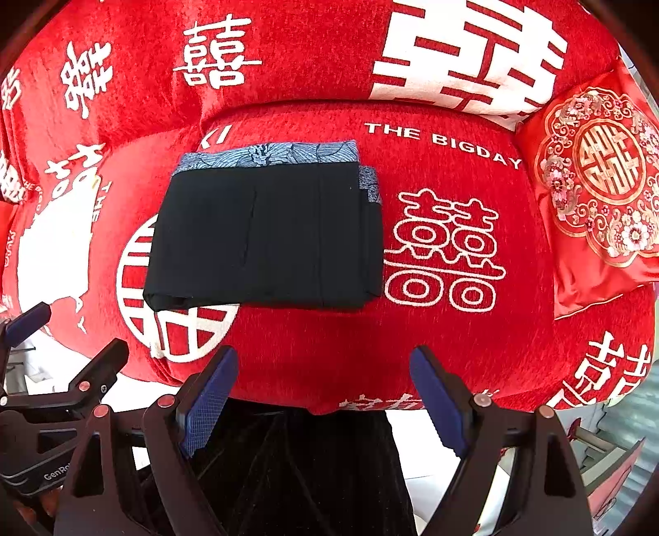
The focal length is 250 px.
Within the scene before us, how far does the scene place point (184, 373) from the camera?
0.354 m

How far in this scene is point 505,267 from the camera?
1.019 ft

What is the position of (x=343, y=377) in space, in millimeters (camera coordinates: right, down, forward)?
(25, 129, 317)

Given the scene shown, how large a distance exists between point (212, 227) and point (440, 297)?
30.1cm

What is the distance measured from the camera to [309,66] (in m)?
0.291

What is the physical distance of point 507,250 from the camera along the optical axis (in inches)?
12.39

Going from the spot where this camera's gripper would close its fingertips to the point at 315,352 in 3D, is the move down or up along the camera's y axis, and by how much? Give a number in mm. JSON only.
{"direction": "down", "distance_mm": 58}

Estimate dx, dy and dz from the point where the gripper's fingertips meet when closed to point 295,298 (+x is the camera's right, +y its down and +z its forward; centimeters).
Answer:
(-3.2, -1.6, 13.3)

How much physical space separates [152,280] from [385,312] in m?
0.307

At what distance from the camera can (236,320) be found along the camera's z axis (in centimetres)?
32.5

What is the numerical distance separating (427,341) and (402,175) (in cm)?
24.3

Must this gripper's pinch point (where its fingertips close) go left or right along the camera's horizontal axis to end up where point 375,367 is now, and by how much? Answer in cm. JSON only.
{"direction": "right", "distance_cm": 6.6}

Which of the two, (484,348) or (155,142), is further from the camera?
(155,142)

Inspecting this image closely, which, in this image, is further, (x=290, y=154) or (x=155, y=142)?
(x=155, y=142)

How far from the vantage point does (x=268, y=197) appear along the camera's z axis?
0.904 feet

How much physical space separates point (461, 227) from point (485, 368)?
0.699 ft

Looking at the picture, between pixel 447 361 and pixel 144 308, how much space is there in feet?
1.589

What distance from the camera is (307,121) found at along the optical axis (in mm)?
384

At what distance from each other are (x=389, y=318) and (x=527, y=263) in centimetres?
25.6

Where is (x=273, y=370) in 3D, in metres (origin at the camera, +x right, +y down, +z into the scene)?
(-0.069, 0.122, 0.322)

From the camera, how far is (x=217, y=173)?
10.97 inches

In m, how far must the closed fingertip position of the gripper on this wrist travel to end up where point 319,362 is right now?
0.202

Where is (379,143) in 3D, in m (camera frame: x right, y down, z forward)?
(0.090, -0.221, 0.363)

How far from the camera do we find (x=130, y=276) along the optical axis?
13.99 inches
